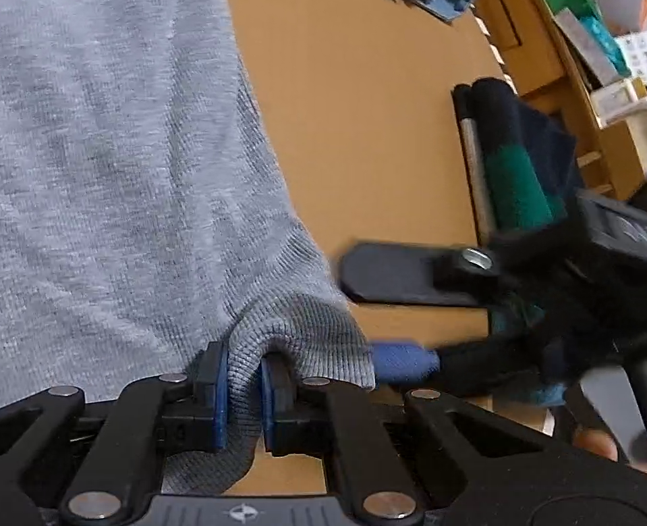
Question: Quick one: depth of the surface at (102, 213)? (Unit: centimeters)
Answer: Around 14 cm

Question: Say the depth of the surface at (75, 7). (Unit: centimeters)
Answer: Around 14 cm

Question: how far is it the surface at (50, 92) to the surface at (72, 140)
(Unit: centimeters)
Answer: Around 2 cm

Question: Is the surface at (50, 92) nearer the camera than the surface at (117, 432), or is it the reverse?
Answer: The surface at (117, 432)

